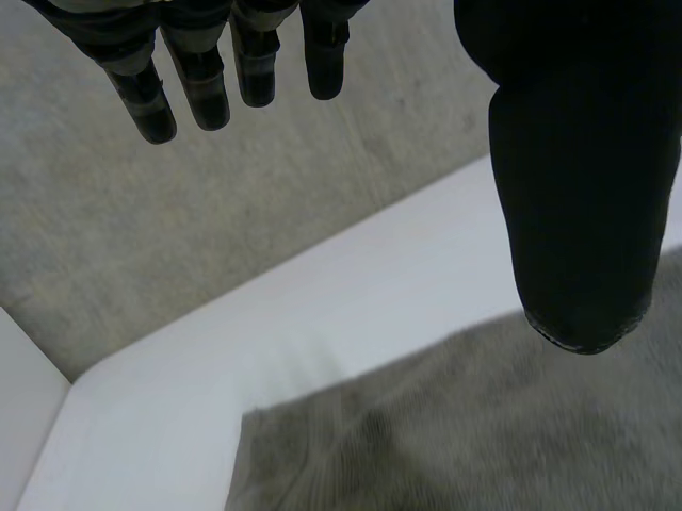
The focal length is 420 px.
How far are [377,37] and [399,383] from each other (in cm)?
53.8

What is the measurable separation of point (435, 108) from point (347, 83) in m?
0.16

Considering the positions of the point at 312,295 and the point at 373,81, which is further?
the point at 373,81

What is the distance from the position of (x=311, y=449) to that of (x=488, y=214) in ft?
1.24

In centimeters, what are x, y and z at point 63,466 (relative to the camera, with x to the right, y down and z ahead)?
(-30.3, 22.6, 45.1)

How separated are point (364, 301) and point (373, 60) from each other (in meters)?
0.40

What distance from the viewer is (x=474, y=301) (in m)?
0.41

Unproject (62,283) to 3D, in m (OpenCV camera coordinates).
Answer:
(-0.405, 0.036, 0.601)

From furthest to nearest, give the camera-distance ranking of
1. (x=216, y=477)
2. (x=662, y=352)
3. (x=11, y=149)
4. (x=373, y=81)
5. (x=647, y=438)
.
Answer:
(x=373, y=81), (x=11, y=149), (x=216, y=477), (x=662, y=352), (x=647, y=438)

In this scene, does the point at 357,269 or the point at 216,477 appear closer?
the point at 216,477

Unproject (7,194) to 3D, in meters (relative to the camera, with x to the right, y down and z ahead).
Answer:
(-0.442, -0.086, 0.548)

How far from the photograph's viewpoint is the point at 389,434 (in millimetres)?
311

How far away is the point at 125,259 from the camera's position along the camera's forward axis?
62.0 cm

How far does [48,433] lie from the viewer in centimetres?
52.2

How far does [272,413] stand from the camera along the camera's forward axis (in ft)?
1.26

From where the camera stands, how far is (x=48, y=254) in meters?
0.58

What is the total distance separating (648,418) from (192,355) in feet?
1.58

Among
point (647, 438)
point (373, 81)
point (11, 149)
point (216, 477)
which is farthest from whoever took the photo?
point (373, 81)

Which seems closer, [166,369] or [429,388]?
[429,388]

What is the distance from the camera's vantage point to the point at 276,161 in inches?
25.67

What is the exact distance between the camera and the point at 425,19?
663 millimetres

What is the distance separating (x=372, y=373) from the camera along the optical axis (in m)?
0.38

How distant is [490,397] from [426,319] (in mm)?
119
